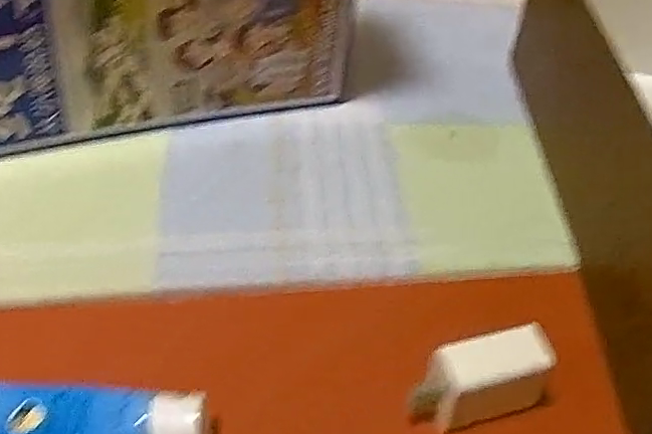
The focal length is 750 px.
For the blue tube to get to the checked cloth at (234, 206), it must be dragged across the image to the right.
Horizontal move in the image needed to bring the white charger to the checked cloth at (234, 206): left.
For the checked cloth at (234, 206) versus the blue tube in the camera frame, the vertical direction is up.
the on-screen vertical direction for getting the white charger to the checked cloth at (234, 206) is up
